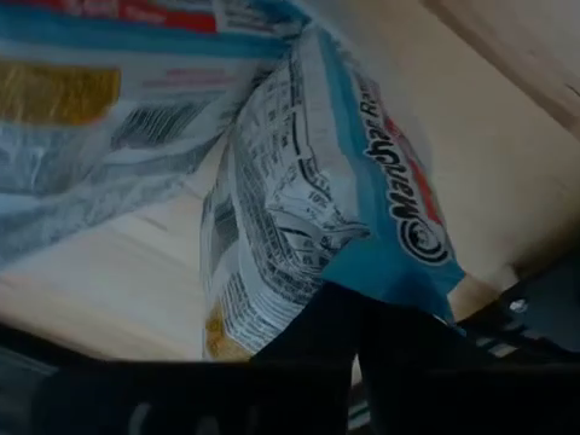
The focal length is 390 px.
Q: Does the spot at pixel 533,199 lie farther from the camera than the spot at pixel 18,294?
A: no
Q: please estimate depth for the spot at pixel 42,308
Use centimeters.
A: 32.9
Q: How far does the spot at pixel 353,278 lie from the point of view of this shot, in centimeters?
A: 8.5
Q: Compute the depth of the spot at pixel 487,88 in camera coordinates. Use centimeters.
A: 16.3
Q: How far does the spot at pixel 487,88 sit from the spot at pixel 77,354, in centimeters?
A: 38.6
